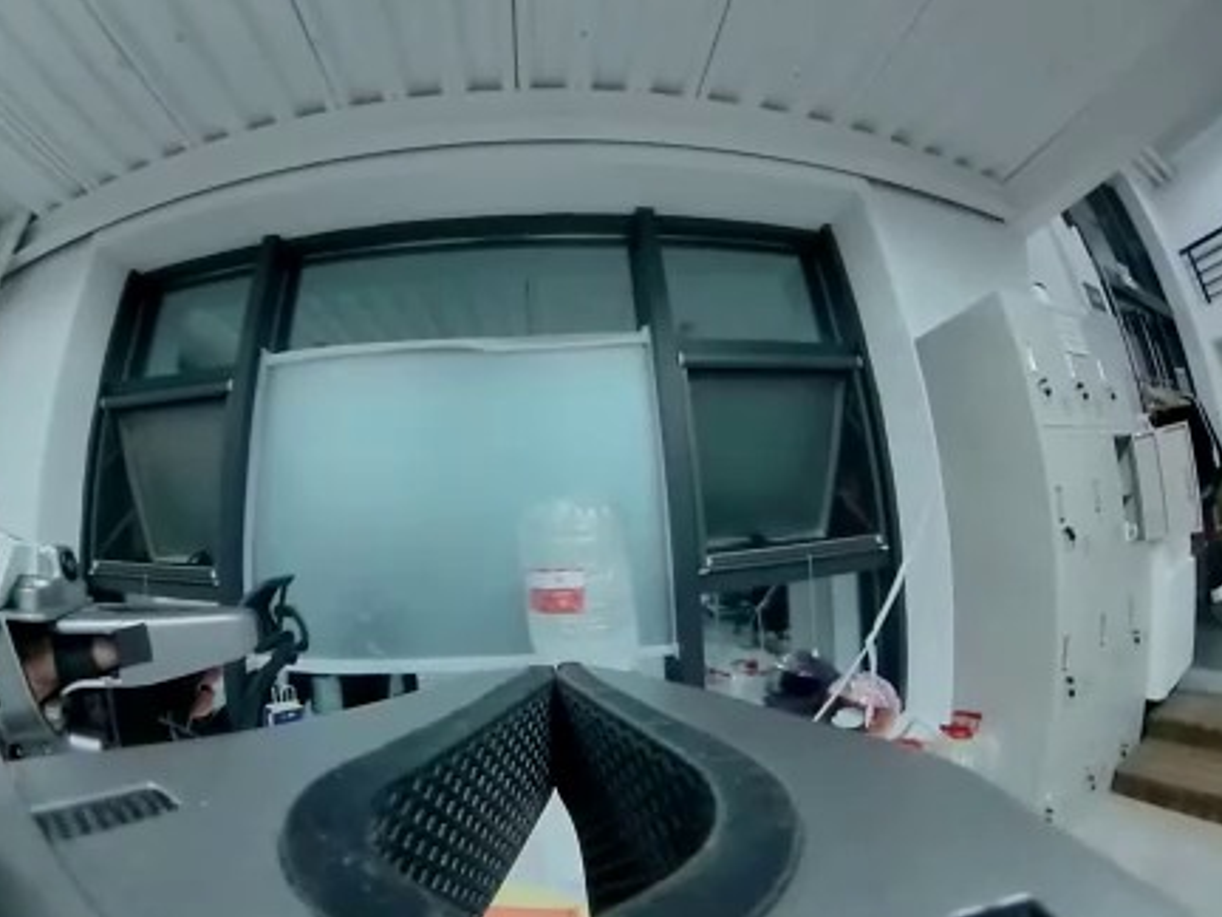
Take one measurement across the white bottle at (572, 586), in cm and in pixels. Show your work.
True span ≈ 22.9 cm
Endpoints: (527, 591), (628, 582)
Apparent span = √((628 - 527)² + (591 - 582)²) = 101 px
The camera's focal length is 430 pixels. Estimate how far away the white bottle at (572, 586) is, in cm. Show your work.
Distance from the camera = focal length × true span / apparent span = 430 × 22.9 / 101 = 97.5 cm
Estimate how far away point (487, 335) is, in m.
1.72
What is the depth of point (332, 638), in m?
1.38
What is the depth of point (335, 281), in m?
1.71
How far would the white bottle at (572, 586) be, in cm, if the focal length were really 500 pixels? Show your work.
Distance from the camera = focal length × true span / apparent span = 500 × 22.9 / 101 = 113.4 cm
